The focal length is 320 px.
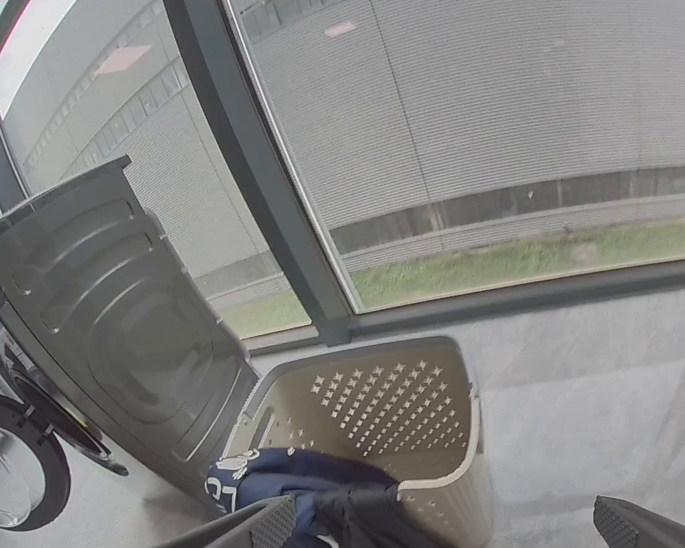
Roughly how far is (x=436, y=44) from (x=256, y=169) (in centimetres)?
58.0

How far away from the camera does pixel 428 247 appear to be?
3.423 feet

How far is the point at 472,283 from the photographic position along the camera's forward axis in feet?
3.460

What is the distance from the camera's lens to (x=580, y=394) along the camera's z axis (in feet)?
1.915

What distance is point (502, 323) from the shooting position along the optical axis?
0.939m

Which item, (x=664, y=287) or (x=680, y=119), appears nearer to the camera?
(x=680, y=119)

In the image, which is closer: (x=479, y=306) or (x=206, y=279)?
(x=479, y=306)

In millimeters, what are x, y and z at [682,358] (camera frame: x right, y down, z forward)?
(858, 180, 499)

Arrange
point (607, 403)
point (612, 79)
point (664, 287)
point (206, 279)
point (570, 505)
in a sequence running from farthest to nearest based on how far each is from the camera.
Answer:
point (206, 279)
point (664, 287)
point (612, 79)
point (607, 403)
point (570, 505)

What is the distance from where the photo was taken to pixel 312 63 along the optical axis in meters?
0.870

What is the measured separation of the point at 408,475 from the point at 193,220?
114.3cm

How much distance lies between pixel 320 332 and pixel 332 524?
809 mm

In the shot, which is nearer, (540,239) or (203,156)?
(540,239)

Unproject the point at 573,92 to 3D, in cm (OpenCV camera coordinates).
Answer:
(58.0, -53.5, 68.4)

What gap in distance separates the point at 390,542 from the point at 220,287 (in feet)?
4.054

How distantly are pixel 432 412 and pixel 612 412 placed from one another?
434 millimetres

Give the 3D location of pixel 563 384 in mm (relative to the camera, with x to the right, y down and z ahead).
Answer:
(544, 265, 635)

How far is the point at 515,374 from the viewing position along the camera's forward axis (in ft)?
2.418

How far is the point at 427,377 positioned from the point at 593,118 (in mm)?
851

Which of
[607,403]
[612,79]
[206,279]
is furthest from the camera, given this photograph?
[206,279]

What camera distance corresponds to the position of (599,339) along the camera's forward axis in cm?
69.5

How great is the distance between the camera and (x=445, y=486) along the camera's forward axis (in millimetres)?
264

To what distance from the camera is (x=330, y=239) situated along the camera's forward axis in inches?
44.57
